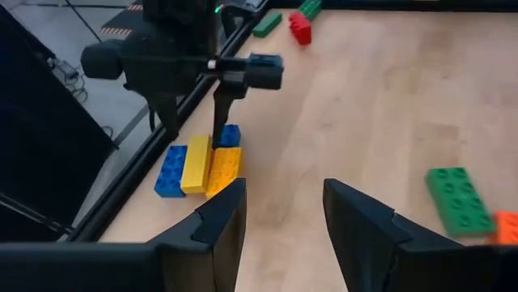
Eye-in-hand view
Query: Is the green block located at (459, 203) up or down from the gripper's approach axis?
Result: down
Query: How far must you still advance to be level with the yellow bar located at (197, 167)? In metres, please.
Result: 0.162 m
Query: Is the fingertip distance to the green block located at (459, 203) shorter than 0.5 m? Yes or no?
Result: yes
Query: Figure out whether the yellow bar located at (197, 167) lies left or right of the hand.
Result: left
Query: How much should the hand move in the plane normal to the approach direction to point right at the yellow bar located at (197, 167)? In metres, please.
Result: 0.079 m to the left, 0.060 m down
